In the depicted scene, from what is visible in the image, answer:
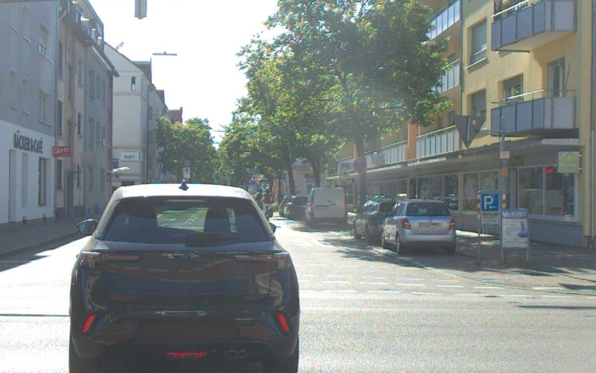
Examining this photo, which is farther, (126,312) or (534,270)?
(534,270)

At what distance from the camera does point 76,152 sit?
48564 mm

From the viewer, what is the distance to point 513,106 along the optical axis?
29.4m

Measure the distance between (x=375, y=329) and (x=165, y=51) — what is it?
132ft

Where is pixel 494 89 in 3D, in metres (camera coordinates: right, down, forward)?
(7.60, -3.57, 35.12)

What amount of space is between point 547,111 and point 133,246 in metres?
22.9

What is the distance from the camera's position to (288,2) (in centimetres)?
3488

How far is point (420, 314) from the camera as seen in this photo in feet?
37.0

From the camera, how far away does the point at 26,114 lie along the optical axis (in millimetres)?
34907

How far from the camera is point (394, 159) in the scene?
178 ft

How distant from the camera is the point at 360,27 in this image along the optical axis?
105ft

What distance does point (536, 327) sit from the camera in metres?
10.2

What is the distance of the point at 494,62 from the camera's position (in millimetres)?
35116

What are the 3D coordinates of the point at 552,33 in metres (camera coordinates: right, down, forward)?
(7.84, -4.51, 28.14)

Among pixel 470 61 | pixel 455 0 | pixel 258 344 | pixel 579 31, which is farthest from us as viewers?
pixel 455 0

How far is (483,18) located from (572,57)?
9771 mm

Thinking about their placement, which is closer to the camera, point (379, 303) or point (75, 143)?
point (379, 303)

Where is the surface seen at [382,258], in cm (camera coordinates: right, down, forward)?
(220, 178, 2327)

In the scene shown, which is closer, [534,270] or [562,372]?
[562,372]

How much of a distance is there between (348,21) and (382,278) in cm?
1683

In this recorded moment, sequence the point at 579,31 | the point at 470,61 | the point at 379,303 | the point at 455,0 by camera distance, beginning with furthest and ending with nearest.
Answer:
the point at 455,0, the point at 470,61, the point at 579,31, the point at 379,303

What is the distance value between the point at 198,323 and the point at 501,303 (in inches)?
289

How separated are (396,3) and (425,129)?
43.4 ft
